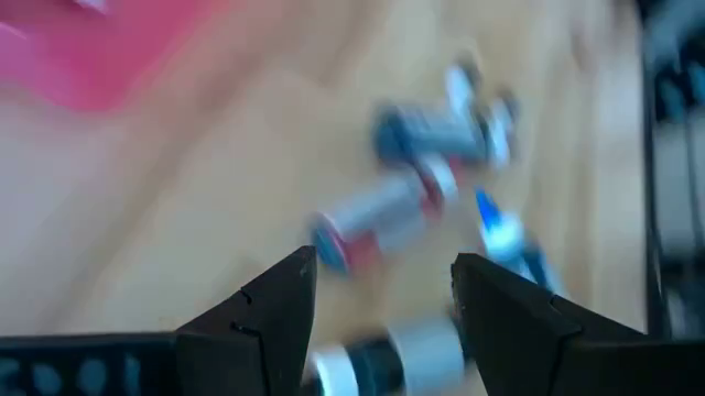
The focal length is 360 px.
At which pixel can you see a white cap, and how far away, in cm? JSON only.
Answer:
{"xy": [432, 351], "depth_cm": 17.3}

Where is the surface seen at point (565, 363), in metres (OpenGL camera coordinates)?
(0.036, -0.027, -0.060)

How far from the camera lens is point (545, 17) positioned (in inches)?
15.58

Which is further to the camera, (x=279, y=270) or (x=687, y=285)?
(x=687, y=285)

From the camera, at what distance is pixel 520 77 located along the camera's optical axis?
0.342m

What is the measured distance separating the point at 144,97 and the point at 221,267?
0.106 metres

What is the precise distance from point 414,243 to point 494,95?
17.1cm

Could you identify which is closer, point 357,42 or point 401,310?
point 401,310

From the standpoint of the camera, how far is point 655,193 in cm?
36.2

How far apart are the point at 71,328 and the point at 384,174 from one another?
186 millimetres

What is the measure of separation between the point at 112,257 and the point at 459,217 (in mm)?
211

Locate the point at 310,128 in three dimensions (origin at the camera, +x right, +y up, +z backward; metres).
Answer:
(-0.030, 0.049, -0.234)

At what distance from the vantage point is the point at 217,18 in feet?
0.768

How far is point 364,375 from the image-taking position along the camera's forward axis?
0.159 metres

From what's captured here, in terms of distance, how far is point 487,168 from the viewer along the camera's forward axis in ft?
0.935

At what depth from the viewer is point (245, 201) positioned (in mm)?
201

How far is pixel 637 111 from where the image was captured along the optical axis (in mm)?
405

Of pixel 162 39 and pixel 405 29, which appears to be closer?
pixel 162 39
